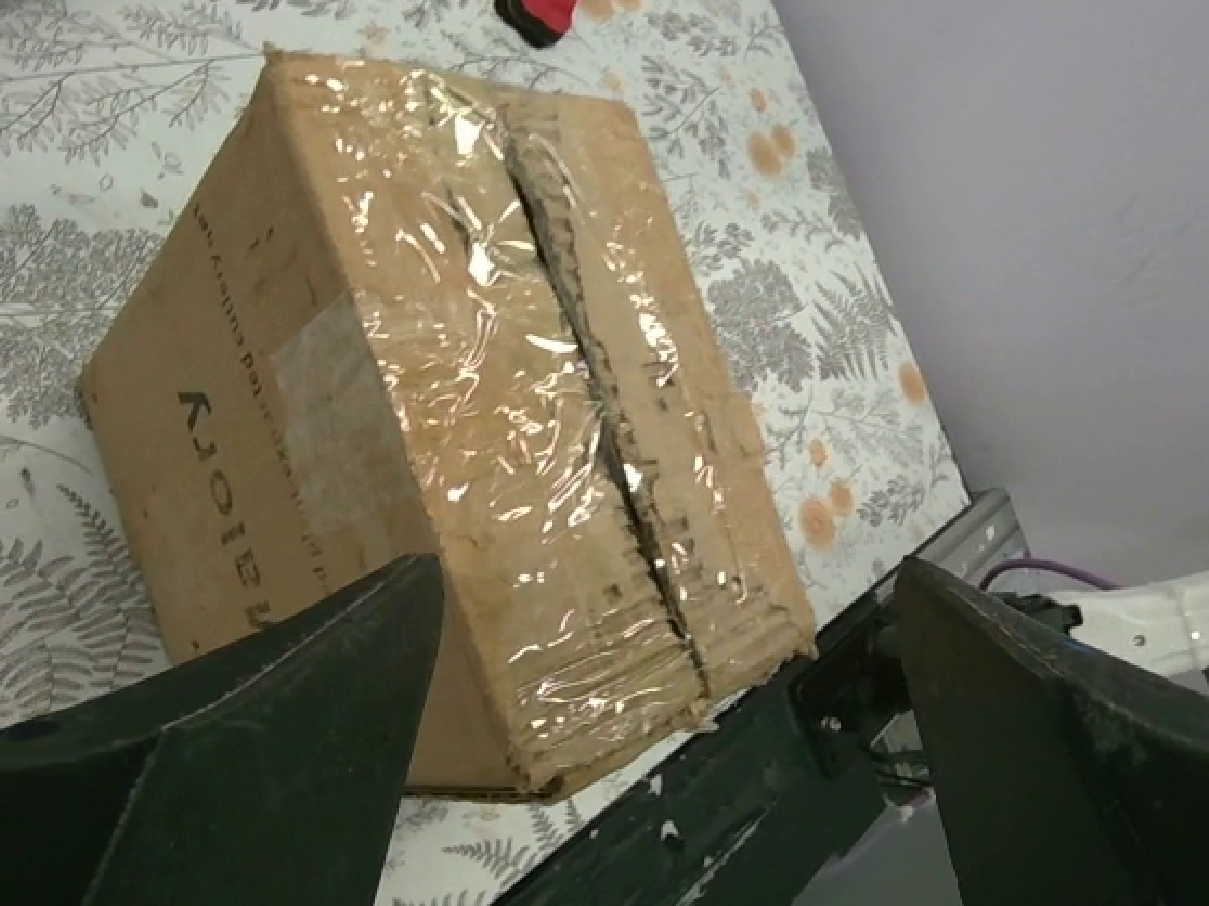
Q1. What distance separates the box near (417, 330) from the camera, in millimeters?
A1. It's roughly 177 millimeters from the lens.

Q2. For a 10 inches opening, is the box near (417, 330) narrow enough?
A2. Yep

